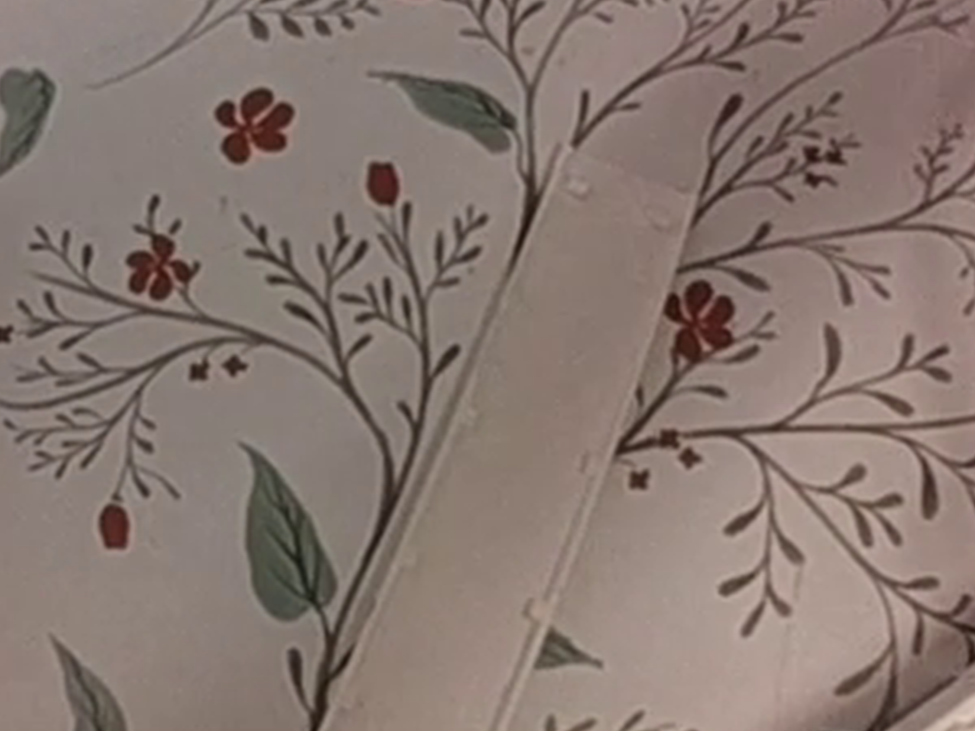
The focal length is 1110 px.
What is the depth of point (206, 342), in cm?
20.4
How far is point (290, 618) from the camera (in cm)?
18.5
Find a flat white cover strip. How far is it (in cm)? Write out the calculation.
Location: (482, 537)
Endpoints: (408, 520), (560, 585)
Size in pixels = √((560 - 408)² + (585 - 520)²) = 165 px
Actual size ≈ 2.9 cm
Distance from the camera = focal length × actual size / size in pixels = 1110 × 2.9 / 165 = 19.5 cm
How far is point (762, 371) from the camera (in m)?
0.20
